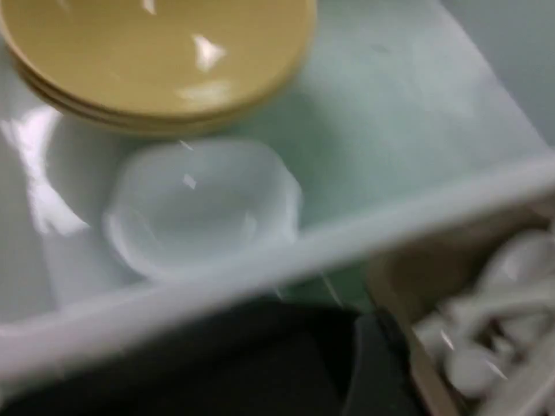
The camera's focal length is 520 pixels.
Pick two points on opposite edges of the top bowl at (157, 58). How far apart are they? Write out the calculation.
Physical span ≈ 18.7 cm
Edge pixels: (20, 59), (302, 59)
Apparent span = 302 − 20 = 282 px
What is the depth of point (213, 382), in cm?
36.0
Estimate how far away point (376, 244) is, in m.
0.278
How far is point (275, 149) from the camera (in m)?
0.458
